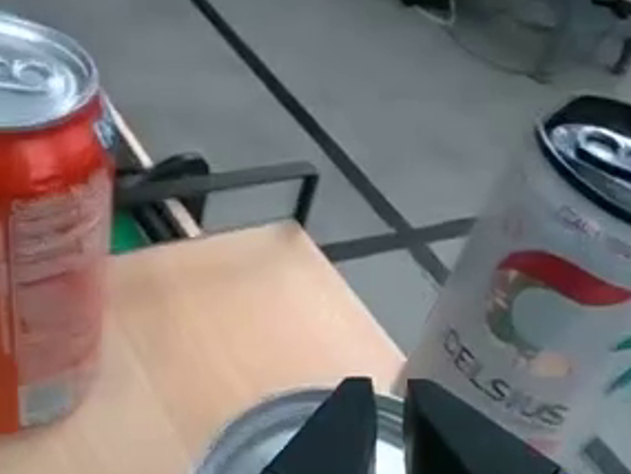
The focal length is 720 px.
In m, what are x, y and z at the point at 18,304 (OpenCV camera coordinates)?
(-0.082, 0.019, 0.198)

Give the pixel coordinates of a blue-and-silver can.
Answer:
(231, 470)

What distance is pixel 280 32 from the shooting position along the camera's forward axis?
2.81 metres

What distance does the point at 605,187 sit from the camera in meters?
0.15

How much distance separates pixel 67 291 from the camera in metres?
0.21

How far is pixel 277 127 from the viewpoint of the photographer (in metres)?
2.30

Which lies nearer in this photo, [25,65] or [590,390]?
[590,390]

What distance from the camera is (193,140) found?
2.14 m

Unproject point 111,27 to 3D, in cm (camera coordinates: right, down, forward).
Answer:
(-69.7, -71.2, 253.2)

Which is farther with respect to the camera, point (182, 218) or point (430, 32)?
point (430, 32)

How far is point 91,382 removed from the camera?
252 millimetres

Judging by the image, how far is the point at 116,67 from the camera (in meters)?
2.34

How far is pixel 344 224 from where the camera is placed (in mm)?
1994

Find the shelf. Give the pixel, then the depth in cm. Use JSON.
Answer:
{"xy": [160, 455], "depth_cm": 24.8}

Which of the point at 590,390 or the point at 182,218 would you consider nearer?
the point at 590,390

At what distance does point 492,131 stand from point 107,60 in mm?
1342

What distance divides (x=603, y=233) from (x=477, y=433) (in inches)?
2.97

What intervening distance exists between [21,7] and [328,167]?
1.21 m

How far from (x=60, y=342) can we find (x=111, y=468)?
52mm
